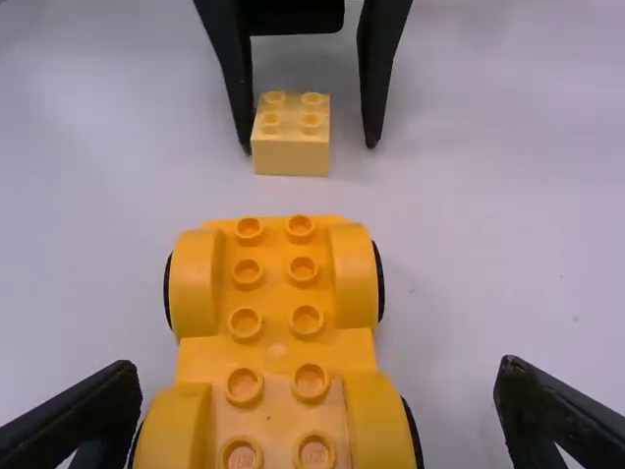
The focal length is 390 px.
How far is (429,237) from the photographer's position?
0.151m

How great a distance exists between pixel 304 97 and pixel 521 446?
0.150m

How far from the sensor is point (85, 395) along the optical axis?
74 millimetres

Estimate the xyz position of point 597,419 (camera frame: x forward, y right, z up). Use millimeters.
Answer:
(62, 47, -30)

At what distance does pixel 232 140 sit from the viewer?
188 millimetres

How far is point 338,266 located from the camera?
4.13 inches

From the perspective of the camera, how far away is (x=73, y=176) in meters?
0.171

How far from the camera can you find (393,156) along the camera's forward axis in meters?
0.180

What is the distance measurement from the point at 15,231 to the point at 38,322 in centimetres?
4.7

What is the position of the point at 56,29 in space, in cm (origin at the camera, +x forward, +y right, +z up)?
(26.2, -17.4, 13.9)

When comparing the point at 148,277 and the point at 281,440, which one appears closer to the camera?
the point at 281,440

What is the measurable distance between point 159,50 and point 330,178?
0.158 metres

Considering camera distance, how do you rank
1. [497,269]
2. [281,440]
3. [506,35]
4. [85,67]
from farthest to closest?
[506,35] > [85,67] > [497,269] > [281,440]

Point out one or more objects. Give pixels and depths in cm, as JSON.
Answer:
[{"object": "pale yellow block", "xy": [291, 154], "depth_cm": 16.4}]

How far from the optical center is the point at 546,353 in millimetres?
121

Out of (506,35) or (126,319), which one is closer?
(126,319)

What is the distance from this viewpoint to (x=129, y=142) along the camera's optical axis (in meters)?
0.187
